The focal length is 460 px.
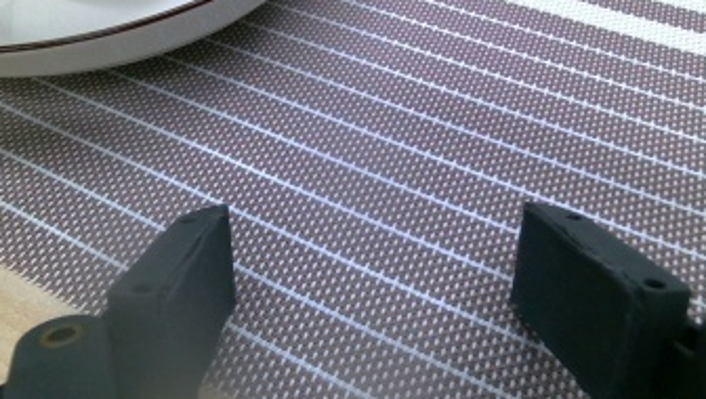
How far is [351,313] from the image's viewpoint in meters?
0.10

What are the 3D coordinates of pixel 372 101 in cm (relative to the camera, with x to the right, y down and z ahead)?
(0.6, -2.9, 13.8)

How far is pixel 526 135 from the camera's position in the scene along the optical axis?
0.434 ft

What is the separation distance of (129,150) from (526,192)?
110 millimetres

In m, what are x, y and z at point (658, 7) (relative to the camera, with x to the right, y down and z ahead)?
(0.106, -0.067, 0.163)

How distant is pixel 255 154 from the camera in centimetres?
12.7

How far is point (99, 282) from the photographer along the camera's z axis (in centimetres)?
10.6

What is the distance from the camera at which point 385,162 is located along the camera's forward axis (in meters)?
0.13

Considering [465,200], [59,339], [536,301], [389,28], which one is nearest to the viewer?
[59,339]

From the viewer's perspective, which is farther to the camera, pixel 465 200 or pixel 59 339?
pixel 465 200

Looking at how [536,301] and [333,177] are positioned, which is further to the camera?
[333,177]

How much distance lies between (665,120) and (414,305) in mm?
95

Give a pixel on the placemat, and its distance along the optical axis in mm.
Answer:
(478,114), 136 mm

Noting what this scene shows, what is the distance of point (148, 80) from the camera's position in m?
0.14

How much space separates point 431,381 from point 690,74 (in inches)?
5.03

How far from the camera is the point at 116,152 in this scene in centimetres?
12.6

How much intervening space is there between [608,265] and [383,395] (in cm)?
5.1

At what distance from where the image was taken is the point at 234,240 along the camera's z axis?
0.370ft
